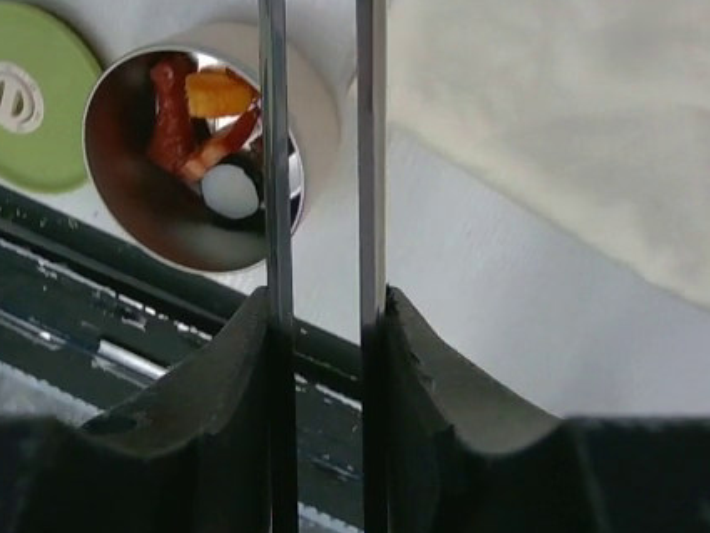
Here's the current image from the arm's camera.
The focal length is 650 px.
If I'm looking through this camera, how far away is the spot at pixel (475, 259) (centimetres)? 36.0 centimetres
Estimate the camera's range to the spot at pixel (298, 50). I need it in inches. 12.7 inches
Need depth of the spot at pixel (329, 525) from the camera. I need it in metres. 0.499 metres
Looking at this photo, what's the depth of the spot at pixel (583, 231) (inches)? 12.6 inches
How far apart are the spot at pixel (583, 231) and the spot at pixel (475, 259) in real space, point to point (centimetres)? 6.2 centimetres
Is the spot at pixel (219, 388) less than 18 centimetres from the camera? yes
